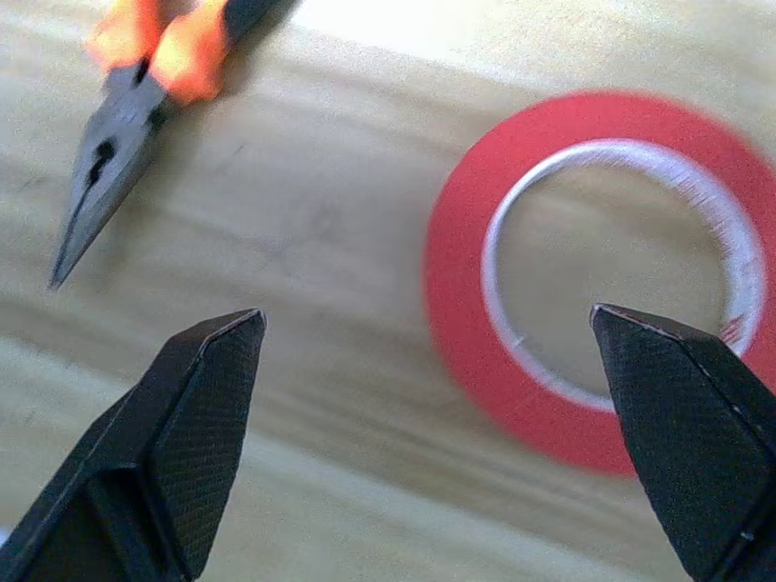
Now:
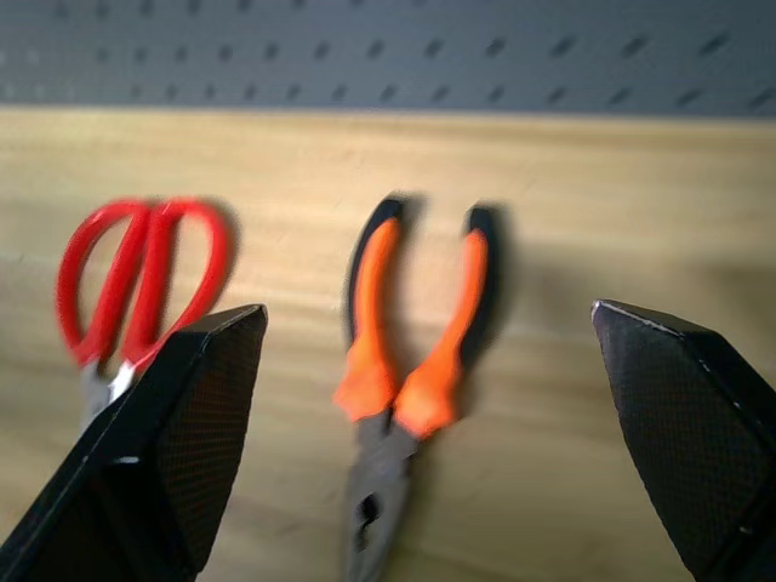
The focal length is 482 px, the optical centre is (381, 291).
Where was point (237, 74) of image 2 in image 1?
out of view
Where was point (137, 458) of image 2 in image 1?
on the gripper
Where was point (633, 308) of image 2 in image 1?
on the gripper
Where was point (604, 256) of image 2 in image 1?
out of view
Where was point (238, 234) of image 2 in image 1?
out of view
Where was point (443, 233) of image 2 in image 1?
out of view
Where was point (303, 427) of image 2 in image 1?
[60, 79]
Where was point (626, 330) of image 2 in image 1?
on the gripper
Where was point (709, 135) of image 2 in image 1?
out of view
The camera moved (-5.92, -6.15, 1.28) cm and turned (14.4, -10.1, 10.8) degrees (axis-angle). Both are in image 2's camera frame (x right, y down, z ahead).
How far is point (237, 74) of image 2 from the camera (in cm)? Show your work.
In image 1: out of view, so can't triangulate
Depth ≈ 23.4 cm
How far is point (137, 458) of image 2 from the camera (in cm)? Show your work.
In image 1: it moves with the camera, so can't triangulate
Depth ≈ 5.7 cm
